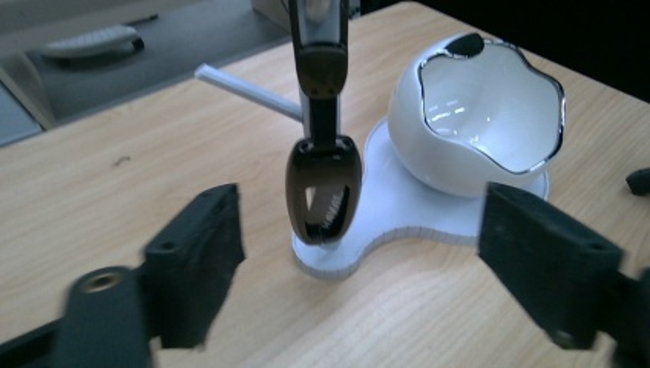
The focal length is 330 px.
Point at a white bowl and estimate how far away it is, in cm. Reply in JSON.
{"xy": [477, 108], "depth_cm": 30.8}
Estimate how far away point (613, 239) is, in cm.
27.2
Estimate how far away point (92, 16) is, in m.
1.094
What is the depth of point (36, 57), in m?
1.594
